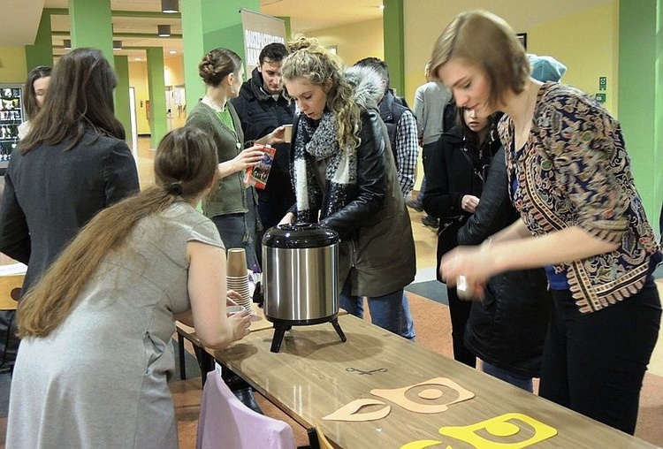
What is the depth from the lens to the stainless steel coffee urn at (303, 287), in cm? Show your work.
Edges: (270, 229), (279, 351)
True size parallel to the image plane ≈ 32.4 cm
Size in pixels = √((279 - 270)² + (351 - 229)²) = 122 px
Focal length ≈ 690 px
Depth = focal length · true size / size in pixels = 690 · 32.4 / 122 = 183.2 cm
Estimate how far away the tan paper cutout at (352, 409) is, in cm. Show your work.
Edges: (325, 416), (387, 415)
True size parallel to the image plane ≈ 12.6 cm
Size in pixels = √((387 - 325)² + (416 - 415)²) = 62 px
Depth = focal length · true size / size in pixels = 690 · 12.6 / 62 = 140.2 cm
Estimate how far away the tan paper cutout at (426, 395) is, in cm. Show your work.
Edges: (370, 391), (474, 397)
True size parallel to the image plane ≈ 22.0 cm
Size in pixels = √((474 - 370)² + (397 - 391)²) = 104 px
Depth = focal length · true size / size in pixels = 690 · 22.0 / 104 = 146.0 cm
